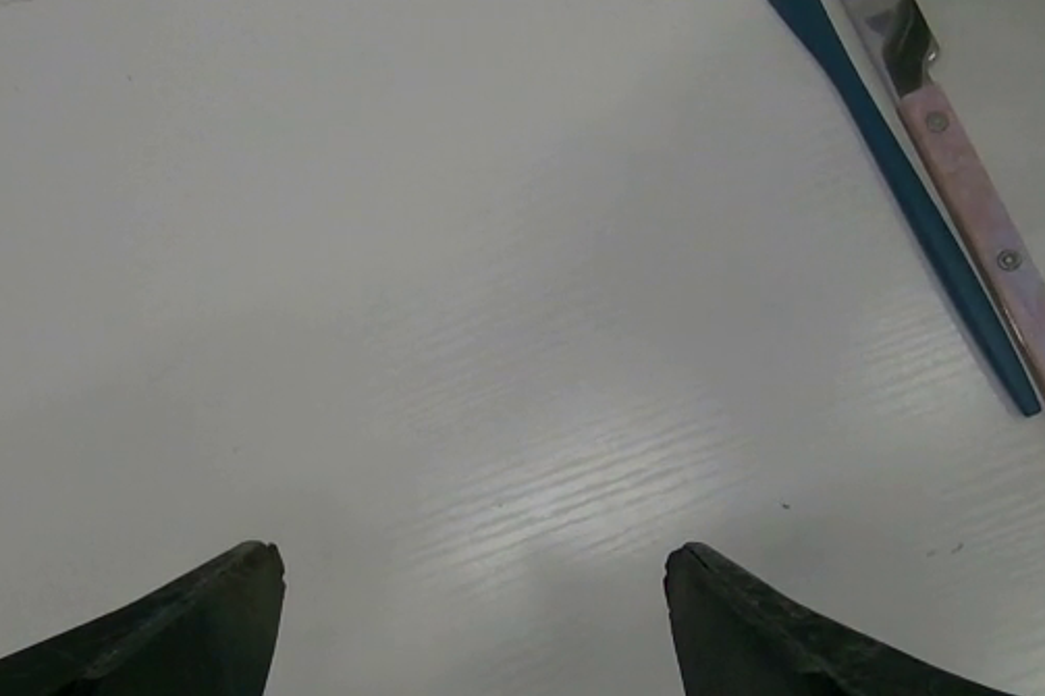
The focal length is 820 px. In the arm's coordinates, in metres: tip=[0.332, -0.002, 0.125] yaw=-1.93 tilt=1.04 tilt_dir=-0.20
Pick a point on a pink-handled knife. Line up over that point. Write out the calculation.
Pink-handled knife: at (883, 13)
Spot straight below the gripper: (575, 556)
Error right in the picture ≈ 0.100 m
Error up in the picture ≈ 0.164 m
Picture right, in the arm's axes = (cos(yaw), sin(yaw)) = (cos(-1.93), sin(-1.93)) = (-0.352, -0.936)
Picture up, in the arm's axes = (-sin(yaw), cos(yaw)) = (0.936, -0.352)
Move = error right · picture right + error up · picture up = 0.100 · (-0.352, -0.936) + 0.164 · (0.936, -0.352) = (0.118, -0.151) m
Goal = tip + move = (0.332, -0.002) + (0.118, -0.151) = (0.450, -0.153) m
Length of the move = √(0.118² + (-0.151)²) = 0.192 m
Lined up before moving (within 0.02 m)? 0.192 ≥ 0.02, so no
